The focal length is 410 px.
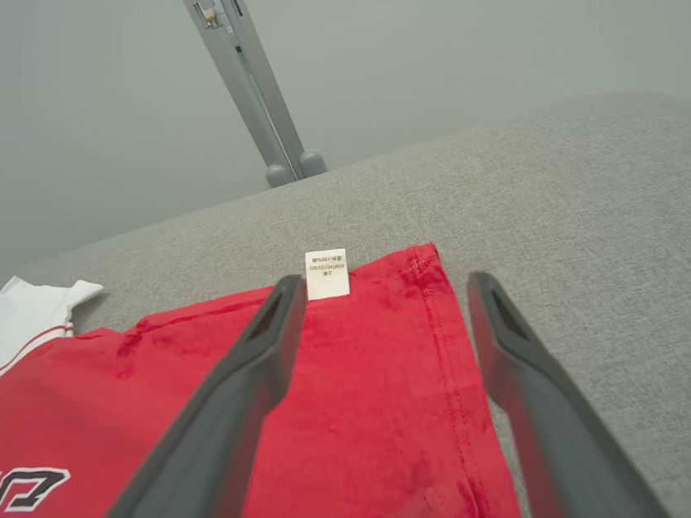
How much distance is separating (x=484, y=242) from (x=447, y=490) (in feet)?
0.49

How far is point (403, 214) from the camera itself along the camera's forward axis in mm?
305

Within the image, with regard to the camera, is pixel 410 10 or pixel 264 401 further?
pixel 410 10

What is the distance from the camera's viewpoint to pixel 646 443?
0.521ft

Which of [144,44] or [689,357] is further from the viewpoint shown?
[144,44]

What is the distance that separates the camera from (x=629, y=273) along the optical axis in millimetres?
216

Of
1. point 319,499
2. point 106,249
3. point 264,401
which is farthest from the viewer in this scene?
point 106,249

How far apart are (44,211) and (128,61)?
29.9 centimetres

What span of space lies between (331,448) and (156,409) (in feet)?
0.35

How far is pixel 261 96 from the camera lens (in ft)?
2.06

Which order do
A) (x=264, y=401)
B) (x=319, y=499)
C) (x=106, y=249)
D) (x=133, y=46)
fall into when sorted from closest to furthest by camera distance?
(x=264, y=401) → (x=319, y=499) → (x=106, y=249) → (x=133, y=46)

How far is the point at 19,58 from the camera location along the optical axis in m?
0.54

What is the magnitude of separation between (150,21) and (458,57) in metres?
0.44

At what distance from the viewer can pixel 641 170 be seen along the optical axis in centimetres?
27.5

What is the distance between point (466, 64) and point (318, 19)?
0.789ft

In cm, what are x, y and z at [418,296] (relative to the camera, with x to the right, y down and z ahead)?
(4.3, 2.2, 24.0)

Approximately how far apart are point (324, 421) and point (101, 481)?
0.369ft

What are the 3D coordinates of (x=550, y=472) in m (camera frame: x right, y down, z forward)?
(0.032, 0.033, 0.062)

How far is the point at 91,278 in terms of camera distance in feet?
1.21

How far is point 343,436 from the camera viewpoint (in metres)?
0.19

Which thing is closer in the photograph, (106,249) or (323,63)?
(106,249)

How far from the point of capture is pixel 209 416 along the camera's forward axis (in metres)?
0.07

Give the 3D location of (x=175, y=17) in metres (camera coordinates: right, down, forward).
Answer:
(-0.223, -0.318, 0.540)
